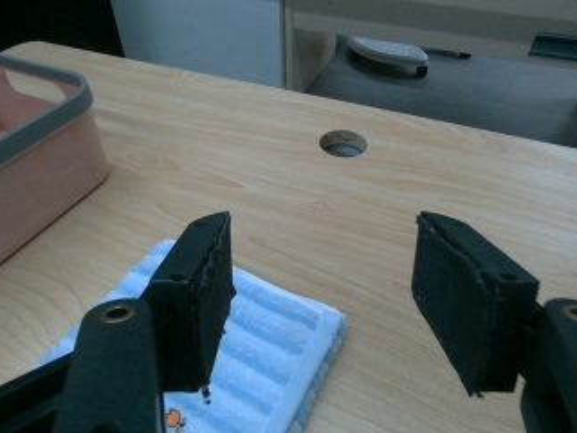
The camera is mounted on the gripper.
What's the z-distance of the surface at <210, 408> from the camera? Answer in inches.
About 8.2 inches

From where this photo was taken, how far away is the surface at <54, 58>? Answer in inches.
About 22.5 inches

Tell which is farther away: the surface at <186, 329> or the surface at <6, 112>.
The surface at <6, 112>

Depth to the surface at <201, 49>, please. Answer in inches.
About 61.8 inches

Which has the larger depth value, the surface at <350, 92> or the surface at <119, 287>?
The surface at <350, 92>

